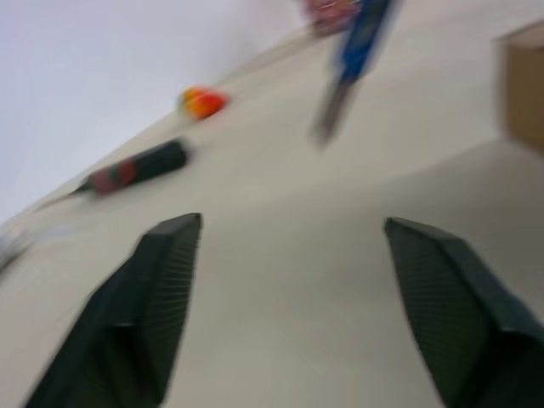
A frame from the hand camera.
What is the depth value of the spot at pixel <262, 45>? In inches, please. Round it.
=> 31
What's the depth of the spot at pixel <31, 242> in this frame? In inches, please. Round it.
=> 17
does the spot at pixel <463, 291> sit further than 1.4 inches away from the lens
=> Yes
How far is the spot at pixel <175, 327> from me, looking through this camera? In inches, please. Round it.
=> 3
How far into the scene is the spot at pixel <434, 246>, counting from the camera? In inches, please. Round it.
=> 3
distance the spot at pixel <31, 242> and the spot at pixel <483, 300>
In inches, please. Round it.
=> 20
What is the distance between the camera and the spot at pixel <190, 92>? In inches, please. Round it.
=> 22
